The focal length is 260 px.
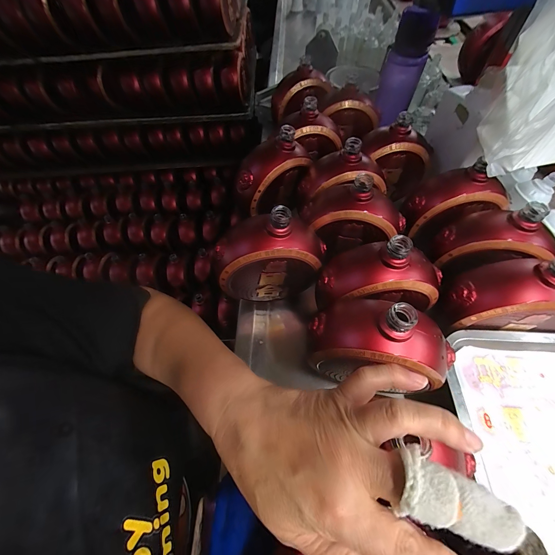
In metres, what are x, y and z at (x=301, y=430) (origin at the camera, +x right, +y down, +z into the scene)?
(0.015, 0.093, 0.159)

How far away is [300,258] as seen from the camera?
29.7 cm

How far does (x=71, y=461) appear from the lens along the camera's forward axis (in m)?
0.171

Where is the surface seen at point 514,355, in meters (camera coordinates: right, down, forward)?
(0.269, 0.088, 0.296)

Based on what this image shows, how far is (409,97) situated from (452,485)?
65.4 centimetres

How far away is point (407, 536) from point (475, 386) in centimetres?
20.6

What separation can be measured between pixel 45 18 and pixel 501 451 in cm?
116.4

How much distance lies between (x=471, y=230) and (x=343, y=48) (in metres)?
0.832

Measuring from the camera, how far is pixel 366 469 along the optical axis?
0.452 feet

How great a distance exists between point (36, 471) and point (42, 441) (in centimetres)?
1.5

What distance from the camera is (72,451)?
17.4 cm

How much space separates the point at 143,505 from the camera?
0.199 m

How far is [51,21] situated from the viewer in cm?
63.5

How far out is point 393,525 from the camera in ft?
0.446

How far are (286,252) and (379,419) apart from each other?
0.598 feet

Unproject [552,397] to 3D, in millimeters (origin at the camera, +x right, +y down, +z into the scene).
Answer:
(295, 128, 279)

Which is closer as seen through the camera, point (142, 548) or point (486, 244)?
point (142, 548)

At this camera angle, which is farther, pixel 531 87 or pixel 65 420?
pixel 531 87

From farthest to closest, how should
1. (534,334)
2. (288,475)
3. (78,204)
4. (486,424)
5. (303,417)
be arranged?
(78,204), (534,334), (486,424), (303,417), (288,475)

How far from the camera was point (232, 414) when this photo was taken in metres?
0.173

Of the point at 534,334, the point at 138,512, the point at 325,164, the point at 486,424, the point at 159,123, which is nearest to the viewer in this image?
the point at 138,512

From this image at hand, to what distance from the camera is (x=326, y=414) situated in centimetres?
16.4

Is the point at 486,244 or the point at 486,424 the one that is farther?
the point at 486,244
